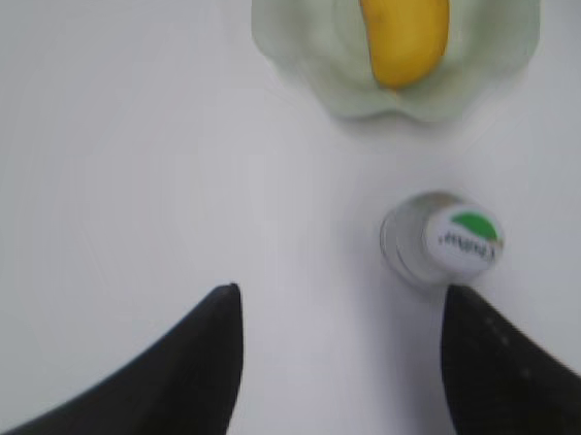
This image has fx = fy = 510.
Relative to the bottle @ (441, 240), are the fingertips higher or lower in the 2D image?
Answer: In the 2D image, the fingertips appear lower than the bottle @ (441, 240).
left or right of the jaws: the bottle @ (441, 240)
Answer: The answer is right.
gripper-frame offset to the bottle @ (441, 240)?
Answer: The gripper should go 1.7 inches right, 1.0 inches down and 3.8 inches forward.
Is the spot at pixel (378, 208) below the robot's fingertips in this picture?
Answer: No.
